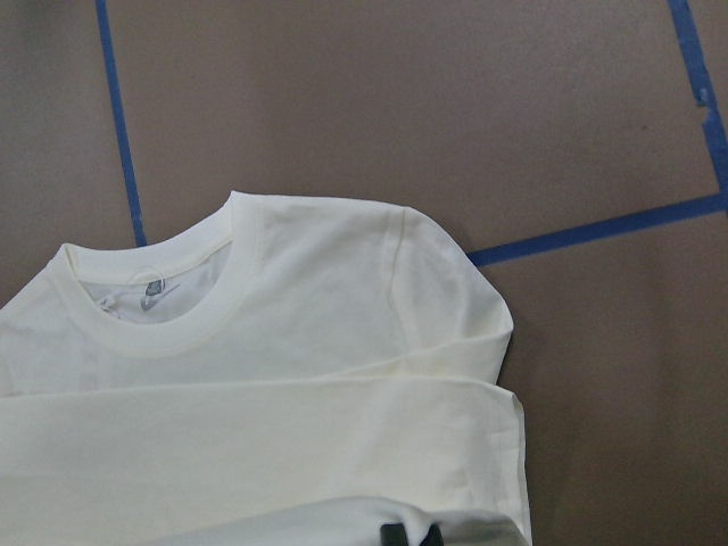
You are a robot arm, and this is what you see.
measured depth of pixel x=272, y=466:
0.37 metres
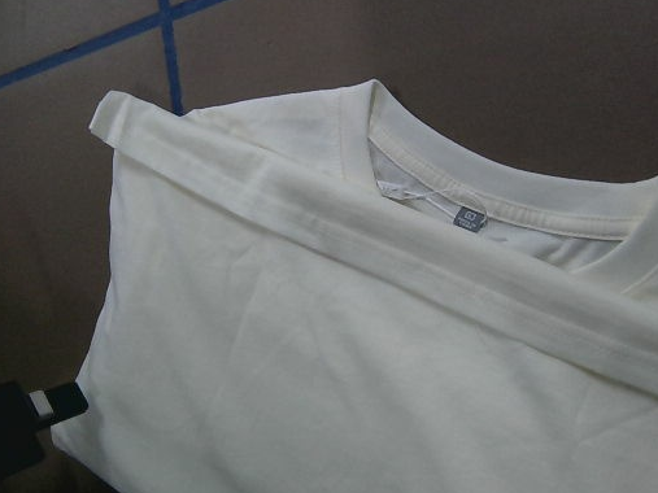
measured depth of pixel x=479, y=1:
0.32 metres
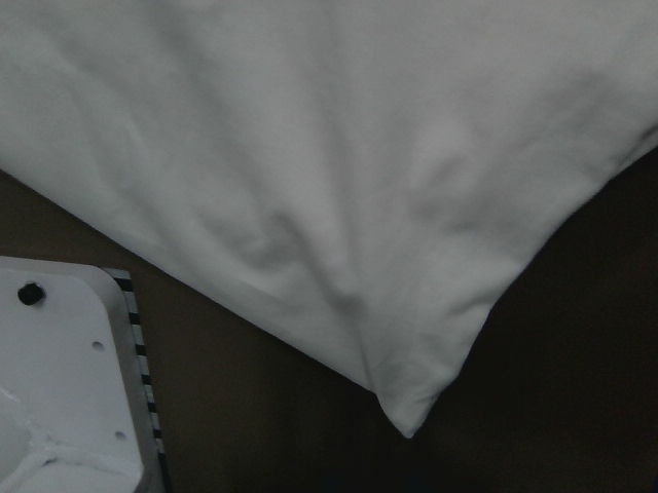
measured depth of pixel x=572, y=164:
0.17 metres
